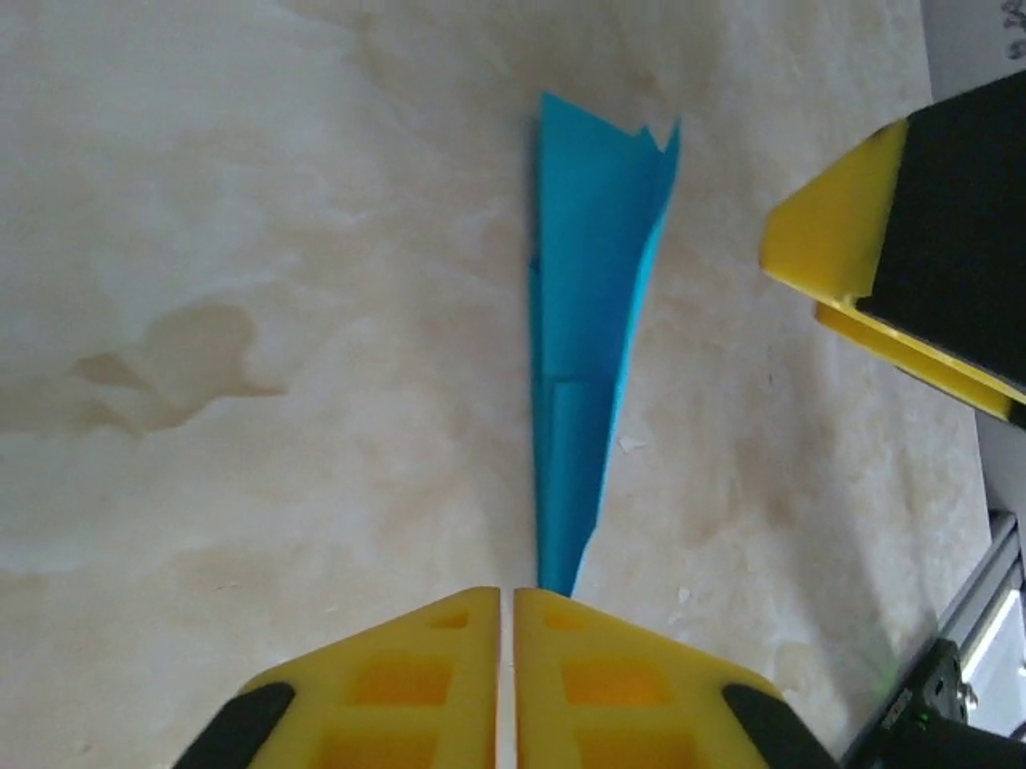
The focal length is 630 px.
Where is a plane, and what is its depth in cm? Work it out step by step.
Pixel: (585, 319)
Edge pixels: (586, 549), (610, 124)
Size in the image = √((610 - 586)² + (549 - 124)²) = 426 px
Physical size ≈ 15.9 cm
Depth = focal length × physical size / size in the image = 630 × 15.9 / 426 = 23.5 cm
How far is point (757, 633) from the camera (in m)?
0.298
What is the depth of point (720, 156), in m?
0.300
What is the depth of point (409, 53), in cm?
19.2
